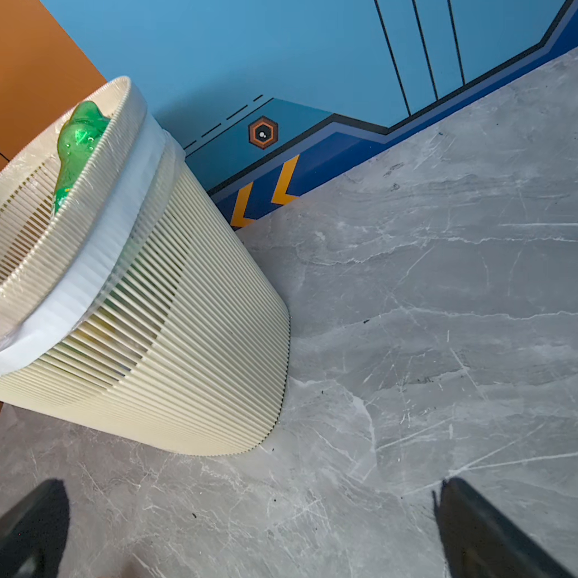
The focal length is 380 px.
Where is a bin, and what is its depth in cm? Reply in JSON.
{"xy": [105, 314], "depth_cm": 24.2}
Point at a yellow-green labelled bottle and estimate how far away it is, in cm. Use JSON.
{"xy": [79, 135], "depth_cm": 26.8}
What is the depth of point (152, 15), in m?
0.437
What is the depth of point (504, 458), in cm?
28.9
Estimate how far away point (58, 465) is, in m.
0.579
